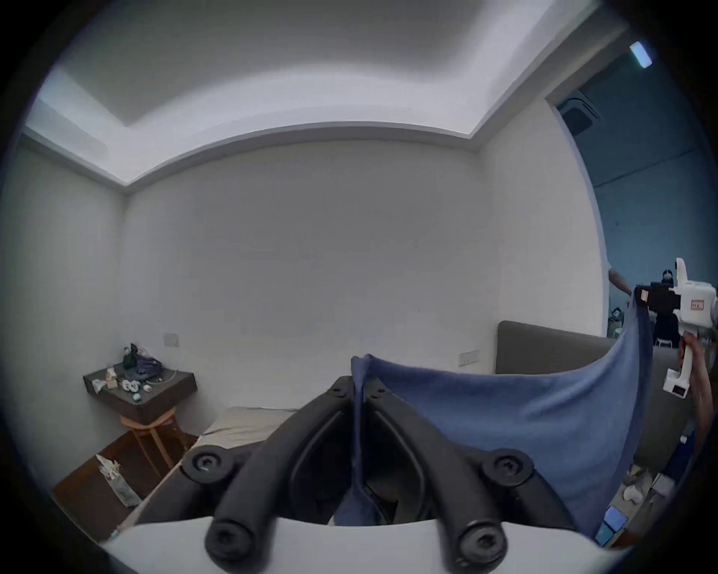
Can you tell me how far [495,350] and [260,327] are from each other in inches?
66.25

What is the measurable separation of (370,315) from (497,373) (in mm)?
1096

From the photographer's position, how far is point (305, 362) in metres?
1.259

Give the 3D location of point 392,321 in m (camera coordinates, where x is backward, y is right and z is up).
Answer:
(-1.304, 0.204, -0.210)

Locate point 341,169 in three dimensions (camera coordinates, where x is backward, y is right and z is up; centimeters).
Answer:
(-128.7, -11.9, 79.4)

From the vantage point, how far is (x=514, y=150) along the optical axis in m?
0.977

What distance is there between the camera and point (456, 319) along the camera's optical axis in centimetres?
134.0

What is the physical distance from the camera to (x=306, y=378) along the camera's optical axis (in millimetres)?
1258

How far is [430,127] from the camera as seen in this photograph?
46.43 inches

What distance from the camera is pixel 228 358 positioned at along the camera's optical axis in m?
1.215

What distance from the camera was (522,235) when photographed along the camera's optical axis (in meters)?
1.102

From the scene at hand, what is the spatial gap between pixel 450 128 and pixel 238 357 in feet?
7.274

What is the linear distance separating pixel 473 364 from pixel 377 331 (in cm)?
79.2

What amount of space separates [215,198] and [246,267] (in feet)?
1.972

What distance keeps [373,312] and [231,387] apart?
1.125 meters

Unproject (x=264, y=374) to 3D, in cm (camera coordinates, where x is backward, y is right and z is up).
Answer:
(-123.6, -61.8, -56.9)

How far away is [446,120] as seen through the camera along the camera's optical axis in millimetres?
1125

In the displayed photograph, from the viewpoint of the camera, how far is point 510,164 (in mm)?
1057
